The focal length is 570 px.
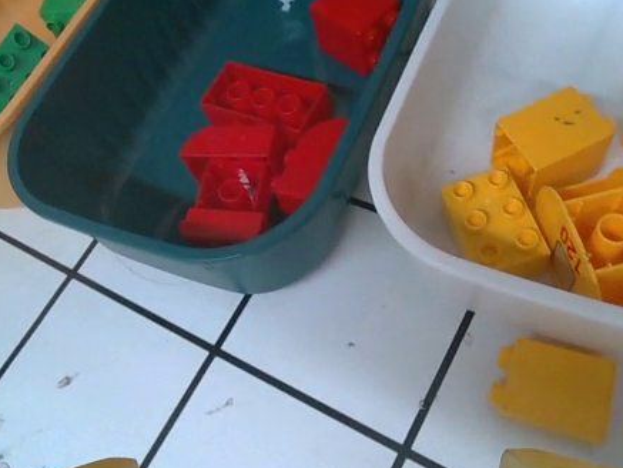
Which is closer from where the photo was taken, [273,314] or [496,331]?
[496,331]

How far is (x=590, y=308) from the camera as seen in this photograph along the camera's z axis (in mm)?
178

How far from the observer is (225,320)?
0.899 feet

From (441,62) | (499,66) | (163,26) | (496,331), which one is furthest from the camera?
(163,26)

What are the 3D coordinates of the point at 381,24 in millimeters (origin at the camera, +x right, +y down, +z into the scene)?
(37, -111, 309)

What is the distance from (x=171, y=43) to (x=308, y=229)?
187 mm

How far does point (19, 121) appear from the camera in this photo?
0.27 meters

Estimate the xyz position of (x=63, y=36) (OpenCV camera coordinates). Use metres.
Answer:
(-0.130, -0.103, 0.299)

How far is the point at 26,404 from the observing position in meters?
0.27

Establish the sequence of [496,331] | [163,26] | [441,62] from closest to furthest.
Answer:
[496,331], [441,62], [163,26]

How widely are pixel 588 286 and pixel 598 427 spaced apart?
5.3 centimetres

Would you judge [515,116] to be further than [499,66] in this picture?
No

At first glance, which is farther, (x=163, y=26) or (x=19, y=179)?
(x=163, y=26)

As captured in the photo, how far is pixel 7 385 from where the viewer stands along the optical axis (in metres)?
0.28

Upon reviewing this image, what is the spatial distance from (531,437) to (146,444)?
168 millimetres

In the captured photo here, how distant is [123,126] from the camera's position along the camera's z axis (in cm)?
33.1

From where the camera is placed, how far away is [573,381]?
0.21 metres

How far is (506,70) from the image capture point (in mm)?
310

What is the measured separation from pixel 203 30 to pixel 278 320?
0.672 ft

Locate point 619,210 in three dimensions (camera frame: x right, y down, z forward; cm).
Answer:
(12.1, -0.9, 22.3)

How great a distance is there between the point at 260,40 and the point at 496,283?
0.24m

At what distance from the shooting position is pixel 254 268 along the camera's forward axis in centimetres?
24.1

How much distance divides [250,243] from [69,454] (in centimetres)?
14.1
